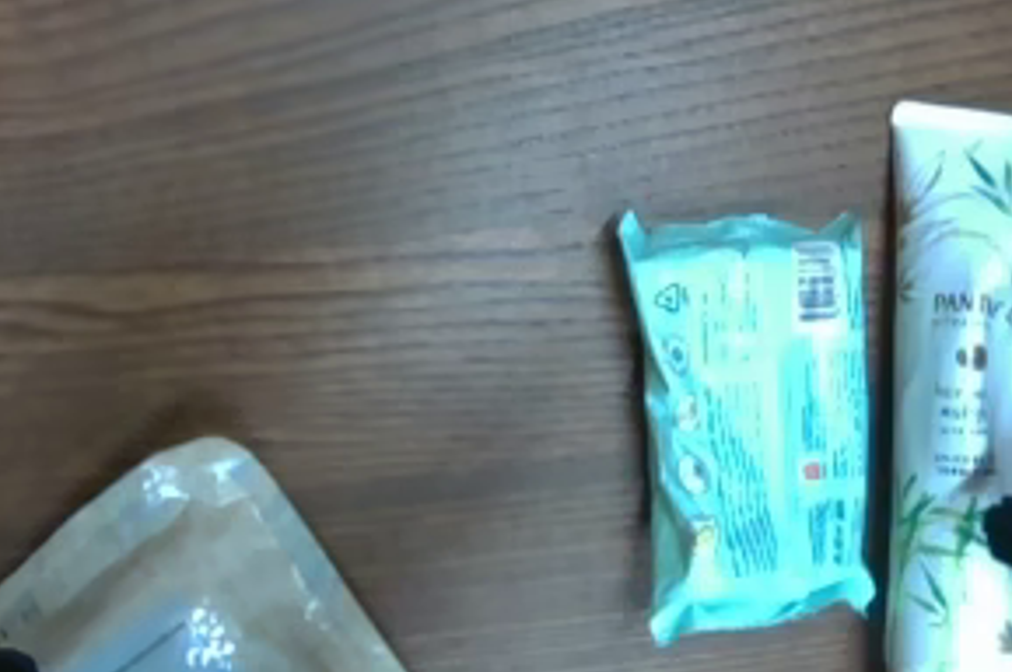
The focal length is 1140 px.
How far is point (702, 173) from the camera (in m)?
0.370
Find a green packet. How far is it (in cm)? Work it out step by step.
Position in the image: (744, 281)
Endpoints: (737, 219), (773, 623)
Size in pixels = √((773 − 737)² + (623 − 219)²) = 406 px
Physical size ≈ 12.6 cm
Depth = focal length × physical size ÷ size in pixels = 1140 × 12.6 ÷ 406 = 35.4 cm
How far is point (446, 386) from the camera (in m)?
0.355
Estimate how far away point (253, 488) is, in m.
0.331
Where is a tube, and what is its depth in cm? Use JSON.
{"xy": [1010, 176], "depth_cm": 36.0}
